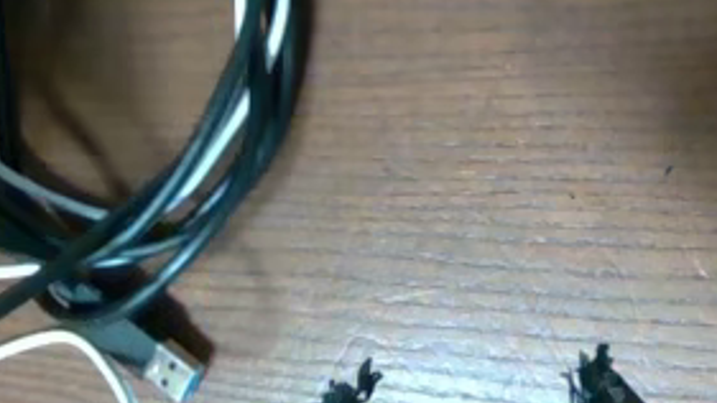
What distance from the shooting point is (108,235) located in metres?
0.22

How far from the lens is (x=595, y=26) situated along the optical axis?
185mm

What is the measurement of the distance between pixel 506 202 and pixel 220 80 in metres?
0.08

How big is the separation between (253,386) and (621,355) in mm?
93

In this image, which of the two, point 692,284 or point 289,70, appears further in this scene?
point 289,70

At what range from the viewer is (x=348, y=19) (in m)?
0.21

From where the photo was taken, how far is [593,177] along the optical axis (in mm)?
186

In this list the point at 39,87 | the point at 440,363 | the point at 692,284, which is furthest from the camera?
the point at 39,87

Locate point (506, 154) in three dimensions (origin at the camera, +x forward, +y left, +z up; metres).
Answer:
(0.193, -0.035, 0.011)

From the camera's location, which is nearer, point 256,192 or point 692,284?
point 692,284

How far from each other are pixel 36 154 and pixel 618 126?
160 millimetres

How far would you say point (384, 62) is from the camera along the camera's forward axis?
0.20 m

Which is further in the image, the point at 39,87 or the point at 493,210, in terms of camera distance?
the point at 39,87

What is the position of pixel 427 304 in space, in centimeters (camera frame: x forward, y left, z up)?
(20.0, -1.7, -2.5)

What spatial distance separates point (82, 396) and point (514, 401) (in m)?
0.12

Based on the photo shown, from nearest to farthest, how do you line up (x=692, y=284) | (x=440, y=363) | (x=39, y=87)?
(x=692, y=284), (x=440, y=363), (x=39, y=87)

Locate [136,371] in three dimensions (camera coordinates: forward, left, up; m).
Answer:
(0.229, 0.058, -0.045)

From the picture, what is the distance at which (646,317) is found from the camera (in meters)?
0.18

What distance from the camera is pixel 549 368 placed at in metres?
0.19

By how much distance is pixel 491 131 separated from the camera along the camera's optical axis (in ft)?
0.64

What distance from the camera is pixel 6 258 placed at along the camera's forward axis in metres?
0.25

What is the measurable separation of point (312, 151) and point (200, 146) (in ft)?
0.09
